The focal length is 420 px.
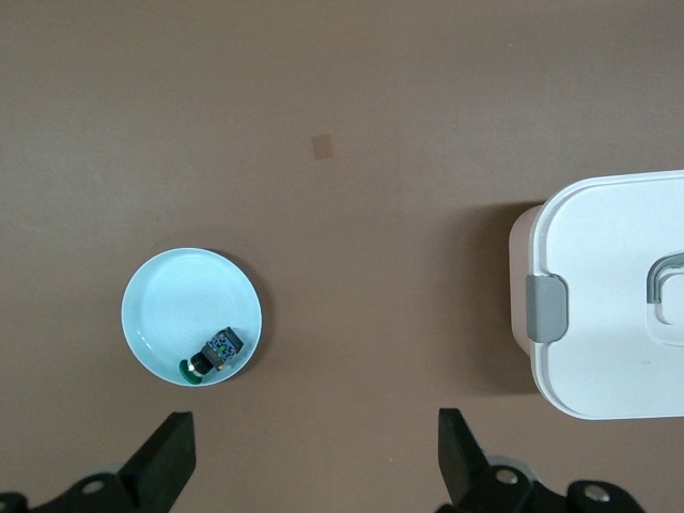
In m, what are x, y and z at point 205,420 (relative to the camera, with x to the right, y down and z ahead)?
(-0.194, 0.222, 0.574)

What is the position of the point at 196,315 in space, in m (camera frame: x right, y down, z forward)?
(-0.200, 0.073, 0.554)

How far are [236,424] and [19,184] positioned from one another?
434 mm

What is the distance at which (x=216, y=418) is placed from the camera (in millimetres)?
573

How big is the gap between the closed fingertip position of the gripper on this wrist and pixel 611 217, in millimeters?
352

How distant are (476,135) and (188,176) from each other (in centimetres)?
37.2

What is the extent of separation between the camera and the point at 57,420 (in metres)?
0.580

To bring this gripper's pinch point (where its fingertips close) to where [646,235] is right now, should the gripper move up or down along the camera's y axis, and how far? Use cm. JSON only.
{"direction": "up", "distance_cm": 8.6}

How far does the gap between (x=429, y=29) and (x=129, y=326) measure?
0.542 meters

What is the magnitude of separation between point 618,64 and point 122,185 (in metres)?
0.646

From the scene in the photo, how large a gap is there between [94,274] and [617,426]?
73.8 centimetres

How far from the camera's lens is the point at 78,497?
0.100 m

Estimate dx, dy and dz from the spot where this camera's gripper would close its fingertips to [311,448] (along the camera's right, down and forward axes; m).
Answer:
(-0.037, 0.198, 0.410)

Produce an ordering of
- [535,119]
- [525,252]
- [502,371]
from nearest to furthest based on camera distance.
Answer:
[525,252] → [535,119] → [502,371]

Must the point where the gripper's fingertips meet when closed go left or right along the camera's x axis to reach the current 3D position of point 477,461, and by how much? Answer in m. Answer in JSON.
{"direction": "right", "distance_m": 0.047}

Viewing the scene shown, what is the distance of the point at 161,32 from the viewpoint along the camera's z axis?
517 mm

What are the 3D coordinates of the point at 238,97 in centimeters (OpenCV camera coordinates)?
(-13.5, -20.7, 52.3)

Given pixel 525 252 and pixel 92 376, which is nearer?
pixel 525 252

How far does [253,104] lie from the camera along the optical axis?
52.3cm

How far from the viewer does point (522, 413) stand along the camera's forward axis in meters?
0.560

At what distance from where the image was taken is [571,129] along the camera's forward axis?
516 mm

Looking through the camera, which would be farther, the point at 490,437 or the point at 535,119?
the point at 490,437

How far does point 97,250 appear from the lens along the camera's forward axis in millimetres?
551

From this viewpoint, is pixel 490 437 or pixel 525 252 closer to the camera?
pixel 525 252

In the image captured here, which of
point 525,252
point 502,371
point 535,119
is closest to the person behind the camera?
point 525,252

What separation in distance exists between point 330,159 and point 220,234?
17.4 centimetres

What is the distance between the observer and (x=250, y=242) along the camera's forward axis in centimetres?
54.4
